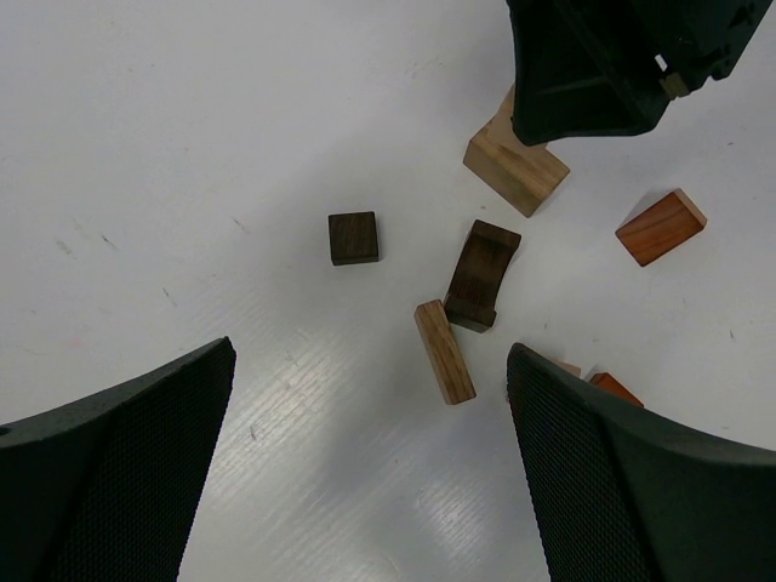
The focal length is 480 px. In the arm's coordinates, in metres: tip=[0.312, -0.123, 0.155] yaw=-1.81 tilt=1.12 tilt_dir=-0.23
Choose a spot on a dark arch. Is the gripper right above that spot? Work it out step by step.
Dark arch: pixel (481, 275)
Where the gripper would land: (379, 380)
Error right in the image ≈ 0.062 m
Error up in the image ≈ 0.065 m
Image right, in the arm's axes = (cos(yaw), sin(yaw)) = (cos(-1.81), sin(-1.81)) = (-0.237, -0.972)
Image up, in the arm's axes = (-sin(yaw), cos(yaw)) = (0.972, -0.237)
Move = error right × image right + error up × image up = 0.062 × (-0.237, -0.972) + 0.065 × (0.972, -0.237) = (0.048, -0.076) m
New position = tip + move = (0.312, -0.123) + (0.048, -0.076) = (0.360, -0.199) m
Length of the move = √(0.048² + (-0.076)²) = 0.090 m
Lined up (within 0.02 m)? 0.090 ≥ 0.02, so no
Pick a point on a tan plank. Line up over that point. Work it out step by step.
Tan plank: pixel (444, 352)
Where the gripper would land: (379, 380)
Error right in the image ≈ 0.037 m
Error up in the image ≈ 0.014 m
Image right, in the arm's axes = (cos(yaw), sin(yaw)) = (cos(-1.81), sin(-1.81)) = (-0.237, -0.972)
Image up, in the arm's axes = (-sin(yaw), cos(yaw)) = (0.972, -0.237)
Move = error right × image right + error up × image up = 0.037 × (-0.237, -0.972) + 0.014 × (0.972, -0.237) = (0.005, -0.039) m
New position = tip + move = (0.312, -0.123) + (0.005, -0.039) = (0.317, -0.162) m
Length of the move = √(0.005² + (-0.039)²) = 0.039 m
Already lined up (within 0.02 m)? 0.039 ≥ 0.02, so no
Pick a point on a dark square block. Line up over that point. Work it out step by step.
Dark square block: pixel (353, 237)
Where the gripper would land: (379, 380)
Error right in the image ≈ -0.018 m
Error up in the image ≈ 0.087 m
Image right, in the arm's axes = (cos(yaw), sin(yaw)) = (cos(-1.81), sin(-1.81)) = (-0.237, -0.972)
Image up, in the arm's axes = (-sin(yaw), cos(yaw)) = (0.972, -0.237)
Move = error right × image right + error up × image up = -0.018 × (-0.237, -0.972) + 0.087 × (0.972, -0.237) = (0.089, -0.003) m
New position = tip + move = (0.312, -0.123) + (0.089, -0.003) = (0.401, -0.126) m
Length of the move = √(0.089² + (-0.003)²) = 0.089 m
Already lined up (within 0.02 m)? 0.089 ≥ 0.02, so no
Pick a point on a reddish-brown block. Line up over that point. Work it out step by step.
Reddish-brown block: pixel (661, 228)
Where the gripper would land: (379, 380)
Error right in the image ≈ 0.177 m
Error up in the image ≈ 0.096 m
Image right, in the arm's axes = (cos(yaw), sin(yaw)) = (cos(-1.81), sin(-1.81)) = (-0.237, -0.972)
Image up, in the arm's axes = (-sin(yaw), cos(yaw)) = (0.972, -0.237)
Move = error right × image right + error up × image up = 0.177 × (-0.237, -0.972) + 0.096 × (0.972, -0.237) = (0.051, -0.195) m
New position = tip + move = (0.312, -0.123) + (0.051, -0.195) = (0.363, -0.318) m
Length of the move = √(0.051² + (-0.195)²) = 0.202 m
Already lined up (within 0.02 m)? 0.202 ≥ 0.02, so no
